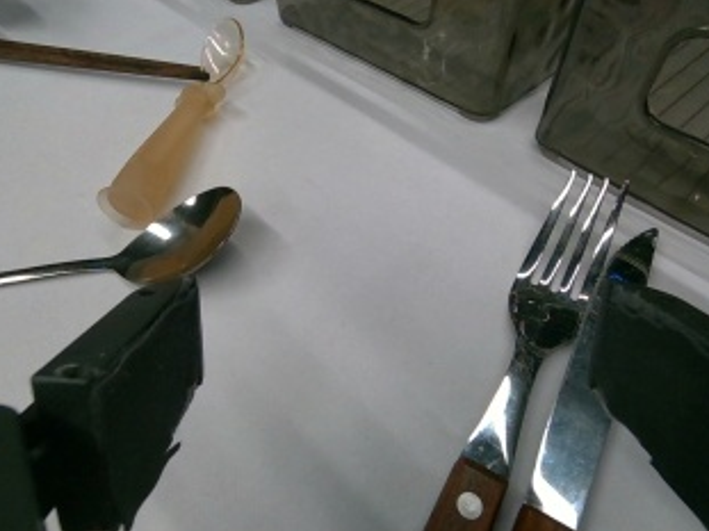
Input: Could you figure out which of the spot at <231, 429> and the spot at <124, 333> is farther away?
Options: the spot at <231, 429> | the spot at <124, 333>
Output: the spot at <231, 429>
Input: Out of the spot at <696, 427> and the spot at <550, 235>, which one is the farther away?
Options: the spot at <550, 235> | the spot at <696, 427>
Output: the spot at <550, 235>
Input: dist the spot at <696, 427> to the spot at <124, 333>?
Options: 8.2 cm | 14.1 cm
Output: 8.2 cm
Input: Who's closer to the camera, the spot at <694, 315> or the spot at <53, 188>?
Options: the spot at <694, 315> | the spot at <53, 188>
Output: the spot at <694, 315>
Input: does the spot at <115, 320> exceed 17 cm in distance from the camera
Options: Yes | No
Output: No
Input: Any idea how far the spot at <115, 320> is from the spot at <550, 235>?
Options: 14.7 cm | 30.0 cm | 60.9 cm | 123.8 cm
Output: 14.7 cm
